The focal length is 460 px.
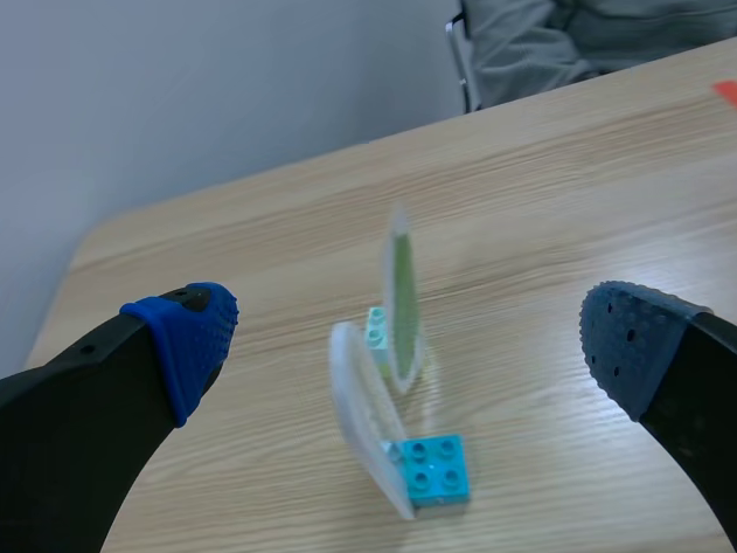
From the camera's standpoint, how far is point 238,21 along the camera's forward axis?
563 millimetres

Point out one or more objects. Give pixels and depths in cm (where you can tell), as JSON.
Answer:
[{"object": "grey wall", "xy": [172, 89], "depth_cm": 54.7}, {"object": "cyan block", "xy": [433, 469], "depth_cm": 25.5}, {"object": "wooden table", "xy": [556, 192], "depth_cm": 37.9}, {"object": "white card", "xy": [359, 421]}, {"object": "pale mint block", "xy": [376, 330], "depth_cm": 30.2}, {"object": "green leaf card", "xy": [400, 298]}]

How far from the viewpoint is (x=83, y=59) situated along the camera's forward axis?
1.572 feet

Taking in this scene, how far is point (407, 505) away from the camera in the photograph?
245mm

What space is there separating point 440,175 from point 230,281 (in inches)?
8.59

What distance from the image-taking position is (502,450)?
26.4 cm

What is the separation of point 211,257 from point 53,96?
0.244m

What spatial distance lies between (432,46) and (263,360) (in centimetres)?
64.7

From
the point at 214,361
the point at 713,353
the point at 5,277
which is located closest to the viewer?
the point at 713,353

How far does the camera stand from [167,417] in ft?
0.304

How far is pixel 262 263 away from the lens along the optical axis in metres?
0.425

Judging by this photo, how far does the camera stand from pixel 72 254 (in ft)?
1.793

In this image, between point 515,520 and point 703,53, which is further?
point 703,53

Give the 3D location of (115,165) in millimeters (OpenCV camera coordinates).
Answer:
(-299, -131, 542)

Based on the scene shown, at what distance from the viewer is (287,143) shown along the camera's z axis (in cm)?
68.4

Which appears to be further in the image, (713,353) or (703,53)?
(703,53)

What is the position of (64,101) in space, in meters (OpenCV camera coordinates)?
(-0.321, -0.185, 0.486)
